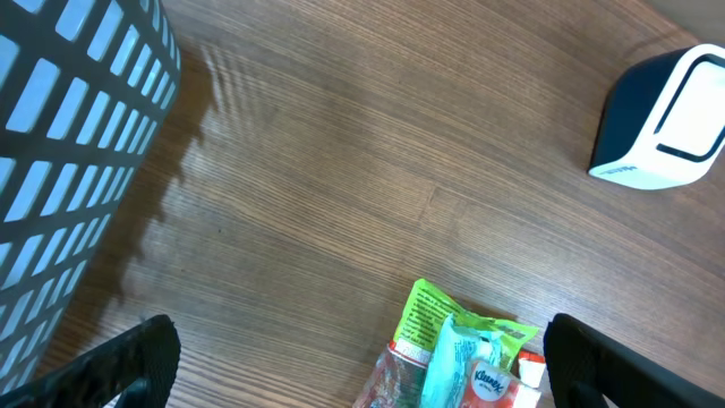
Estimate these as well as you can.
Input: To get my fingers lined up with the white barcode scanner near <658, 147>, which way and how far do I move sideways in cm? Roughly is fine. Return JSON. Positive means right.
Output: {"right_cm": 27}
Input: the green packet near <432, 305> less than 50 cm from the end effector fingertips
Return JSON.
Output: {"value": true}
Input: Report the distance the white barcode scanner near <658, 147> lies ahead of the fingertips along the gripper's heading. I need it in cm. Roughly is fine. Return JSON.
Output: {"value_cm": 25}
